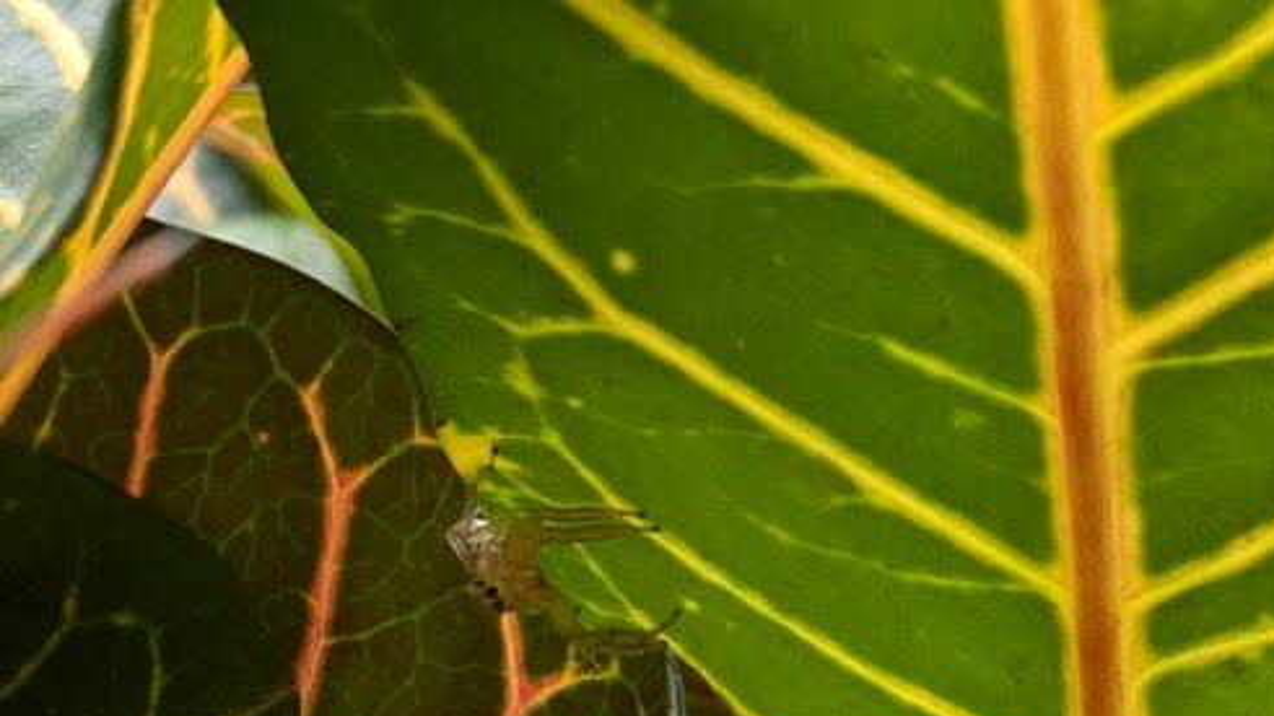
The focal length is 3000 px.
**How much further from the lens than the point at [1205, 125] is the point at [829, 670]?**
About 24 mm

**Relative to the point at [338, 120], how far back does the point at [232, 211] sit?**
About 99 mm

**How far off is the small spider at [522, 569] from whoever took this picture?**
About 178 mm

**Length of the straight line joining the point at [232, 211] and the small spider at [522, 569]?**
About 65 mm

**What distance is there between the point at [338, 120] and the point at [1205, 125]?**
About 38 mm

